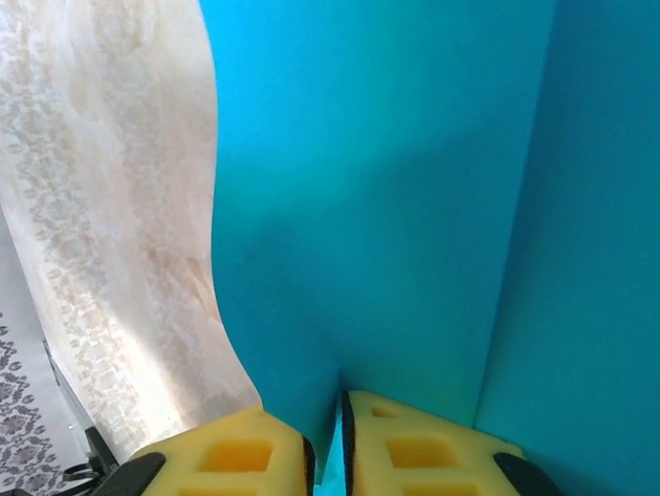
Along the camera's viewing axis, the spot at column 305, row 375 is 79 millimetres out.
The z-distance from the camera to the spot at column 500, row 401 is 64 millimetres.
The photo places the spot at column 351, row 163 at a depth of 67 millimetres.
The range from the camera to the spot at column 425, row 366 is 72 millimetres.
